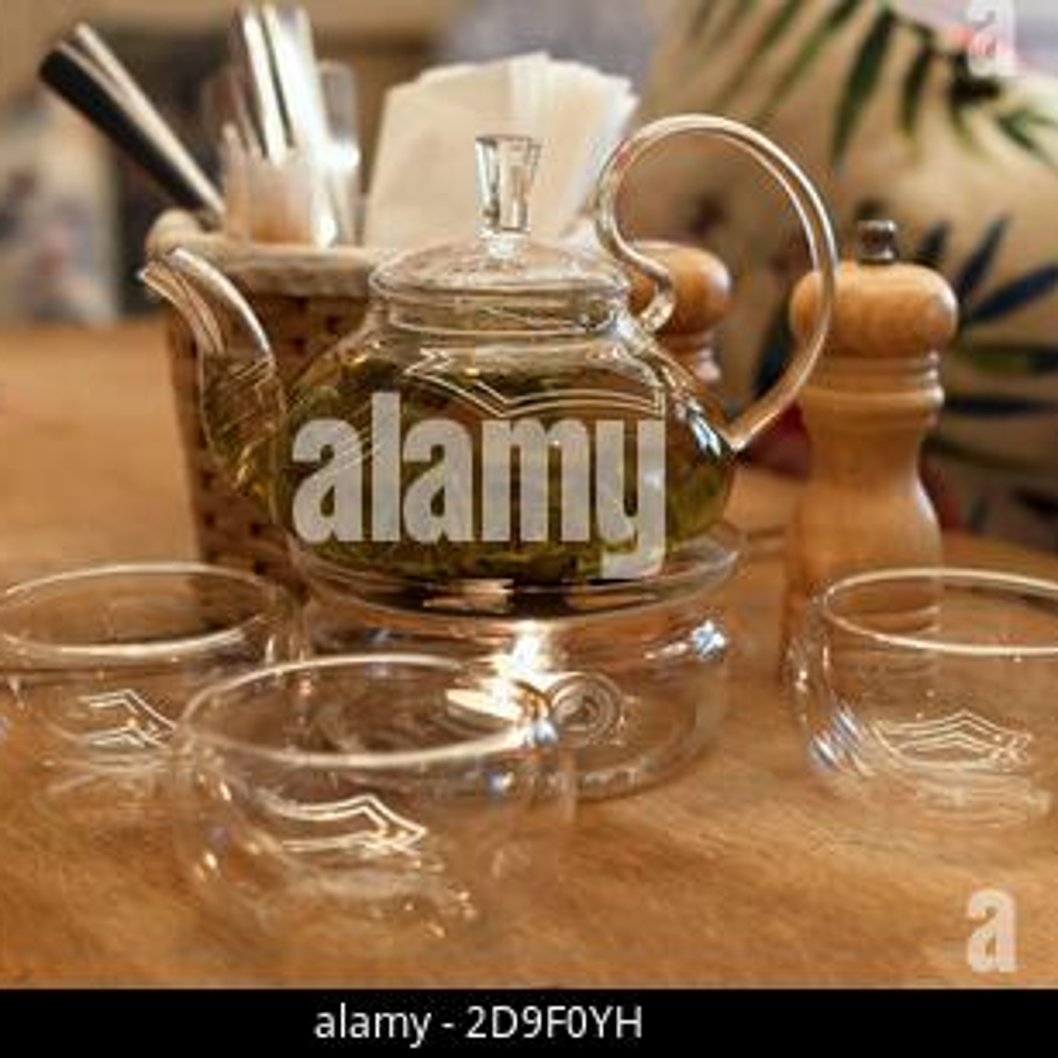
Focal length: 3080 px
* **width (the glass cup located at (370, 797)):** 10.3 cm
* **the teapot lid grasp width:** 6.8 cm
* **real length of the wooden pepper grinder located at (870, 422):** 13.4 cm
* **the wooden pepper grinder located at (870, 422) vs the glass cup located at (370, 797) farther:** The wooden pepper grinder
